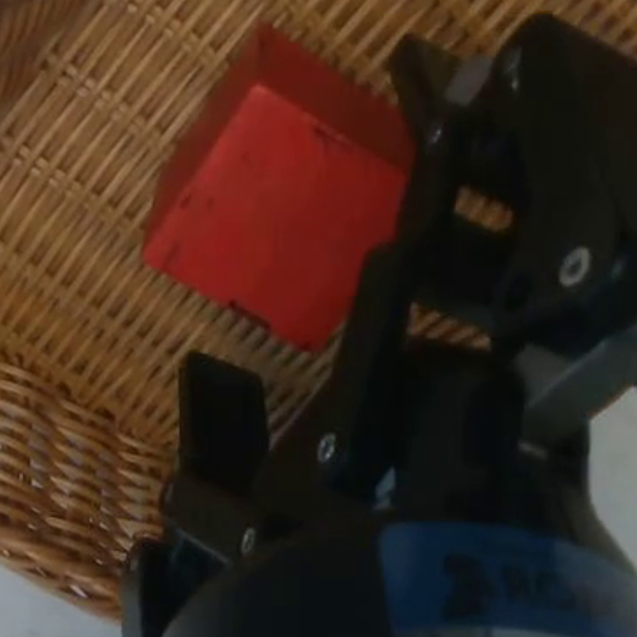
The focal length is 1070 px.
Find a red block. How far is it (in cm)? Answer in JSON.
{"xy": [282, 185], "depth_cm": 23.8}
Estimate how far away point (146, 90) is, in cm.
28.2
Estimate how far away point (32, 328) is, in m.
0.324
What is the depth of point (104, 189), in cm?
29.7
